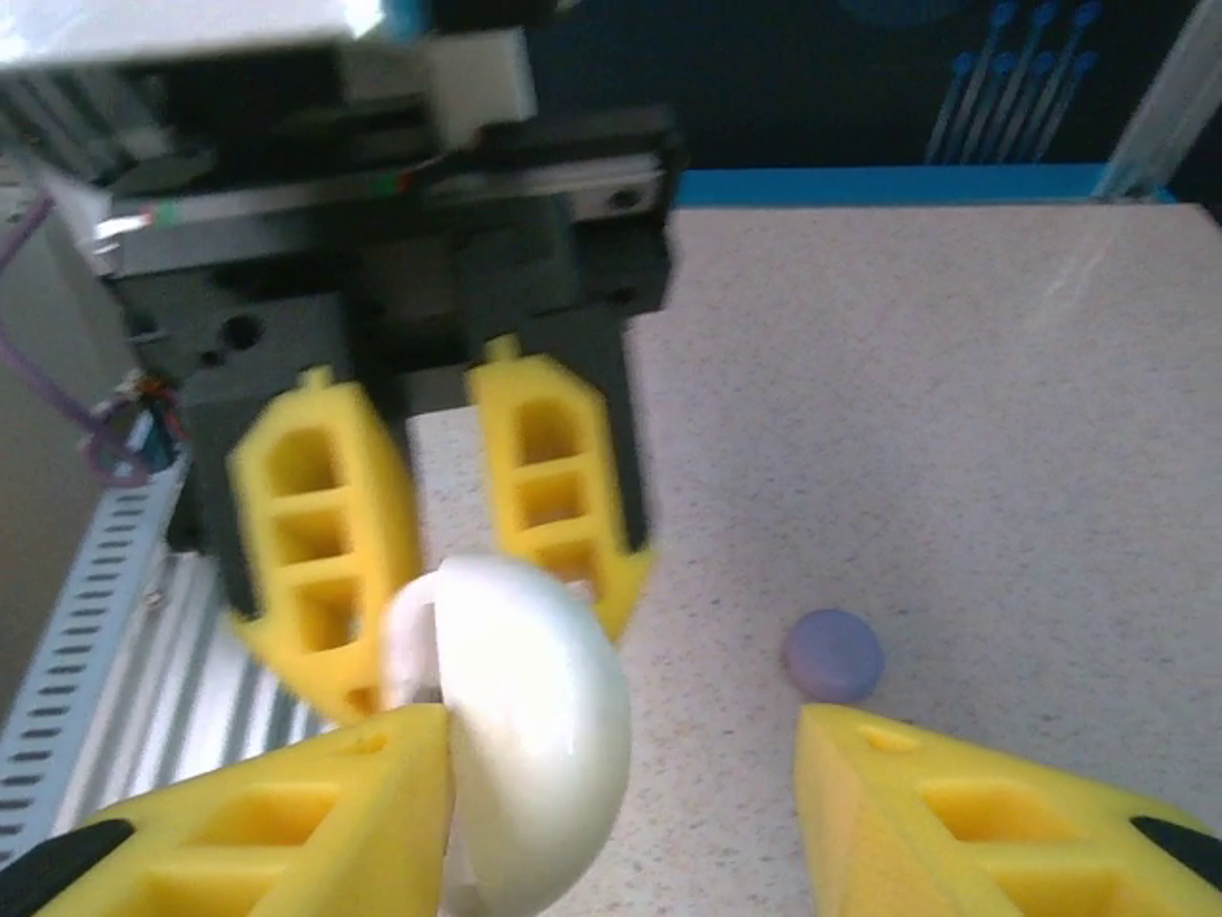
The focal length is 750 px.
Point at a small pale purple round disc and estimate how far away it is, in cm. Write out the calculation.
Location: (831, 652)
Edge pixels: (781, 656), (884, 656)
Size in the image = 884 - 781 = 103 px
Actual size: about 5.2 cm
Depth = focal length * actual size / size in the image = 750 * 5.2 / 103 = 37.9 cm
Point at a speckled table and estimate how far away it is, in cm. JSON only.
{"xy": [993, 384], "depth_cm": 53.1}
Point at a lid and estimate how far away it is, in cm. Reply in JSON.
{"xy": [545, 725], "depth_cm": 8.6}
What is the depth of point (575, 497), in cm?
12.2
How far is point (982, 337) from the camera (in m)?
0.563
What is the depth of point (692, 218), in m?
0.648
